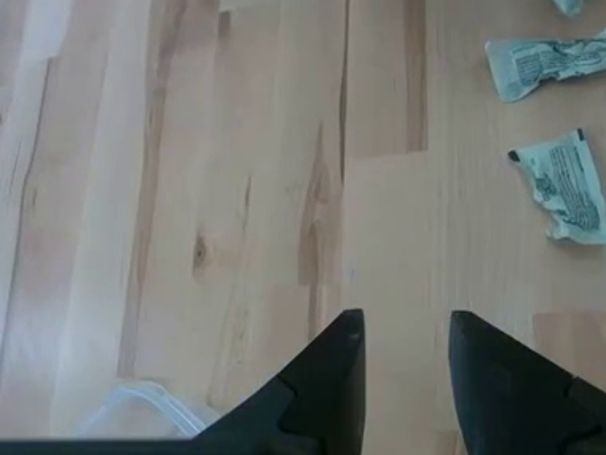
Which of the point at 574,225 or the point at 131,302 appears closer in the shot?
the point at 574,225

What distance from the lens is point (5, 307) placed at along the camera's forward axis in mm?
342

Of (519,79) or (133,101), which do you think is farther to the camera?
(133,101)

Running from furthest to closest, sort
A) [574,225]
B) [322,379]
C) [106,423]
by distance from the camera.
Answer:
[106,423] → [574,225] → [322,379]

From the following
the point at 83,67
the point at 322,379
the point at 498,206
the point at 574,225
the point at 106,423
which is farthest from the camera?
the point at 83,67

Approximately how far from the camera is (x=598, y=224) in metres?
0.194

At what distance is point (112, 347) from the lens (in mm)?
297

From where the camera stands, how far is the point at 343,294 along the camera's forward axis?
9.63 inches

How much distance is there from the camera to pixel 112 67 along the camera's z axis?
0.359 metres

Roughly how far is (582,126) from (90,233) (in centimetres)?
27.8

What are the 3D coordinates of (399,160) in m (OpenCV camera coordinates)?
(0.048, -0.033, 0.251)

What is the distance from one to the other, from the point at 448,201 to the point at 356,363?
0.164m

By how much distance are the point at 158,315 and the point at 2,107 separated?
0.220 metres

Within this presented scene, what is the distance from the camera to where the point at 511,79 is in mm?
230

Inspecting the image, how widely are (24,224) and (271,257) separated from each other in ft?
0.610

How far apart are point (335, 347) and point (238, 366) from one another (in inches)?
7.24

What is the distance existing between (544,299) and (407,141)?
0.099m

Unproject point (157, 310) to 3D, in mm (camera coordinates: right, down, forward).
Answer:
(-78, 45, 290)

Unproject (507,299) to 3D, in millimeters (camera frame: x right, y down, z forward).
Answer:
(87, 31, 211)

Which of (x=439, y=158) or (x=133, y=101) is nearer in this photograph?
(x=439, y=158)

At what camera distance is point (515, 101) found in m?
0.232

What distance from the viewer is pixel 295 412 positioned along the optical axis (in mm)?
64

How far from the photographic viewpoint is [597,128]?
21.3cm
